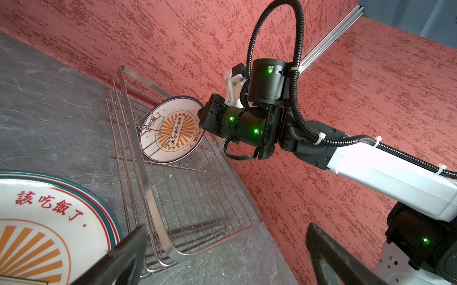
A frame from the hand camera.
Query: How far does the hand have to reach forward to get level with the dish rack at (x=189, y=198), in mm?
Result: Roughly 259 millimetres ahead of the tips.
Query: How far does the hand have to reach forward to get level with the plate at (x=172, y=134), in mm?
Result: Roughly 304 millimetres ahead of the tips.
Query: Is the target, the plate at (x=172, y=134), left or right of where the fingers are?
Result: Left, that's it.
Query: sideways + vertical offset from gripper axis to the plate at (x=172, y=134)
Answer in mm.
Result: Move the gripper 130 millimetres left and 75 millimetres down.
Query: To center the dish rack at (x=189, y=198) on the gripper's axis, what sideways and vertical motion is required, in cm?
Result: You'd move 9.5 centimetres left and 23.0 centimetres down.
